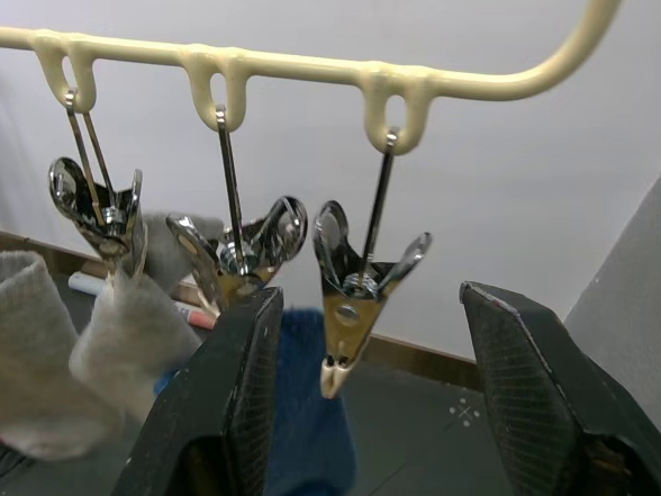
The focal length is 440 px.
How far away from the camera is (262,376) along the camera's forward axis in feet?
0.26

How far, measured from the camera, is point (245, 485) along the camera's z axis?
0.225ft

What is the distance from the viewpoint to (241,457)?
0.217ft

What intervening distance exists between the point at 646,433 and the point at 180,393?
0.224 ft

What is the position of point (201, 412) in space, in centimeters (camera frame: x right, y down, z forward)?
(-1.9, 2.4, 6.3)

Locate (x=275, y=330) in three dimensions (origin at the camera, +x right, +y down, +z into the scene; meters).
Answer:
(-0.012, 0.018, 0.095)

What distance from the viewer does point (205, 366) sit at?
0.07 m

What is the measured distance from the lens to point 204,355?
0.243ft

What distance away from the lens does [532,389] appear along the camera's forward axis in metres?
0.07

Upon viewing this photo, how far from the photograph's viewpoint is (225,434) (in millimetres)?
60

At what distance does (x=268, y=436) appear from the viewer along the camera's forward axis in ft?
0.28

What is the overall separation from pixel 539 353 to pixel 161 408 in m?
0.06

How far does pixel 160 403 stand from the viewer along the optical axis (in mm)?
68

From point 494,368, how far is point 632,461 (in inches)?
1.21

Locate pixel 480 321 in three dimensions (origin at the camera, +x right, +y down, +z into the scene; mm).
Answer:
(33, 16, 95)
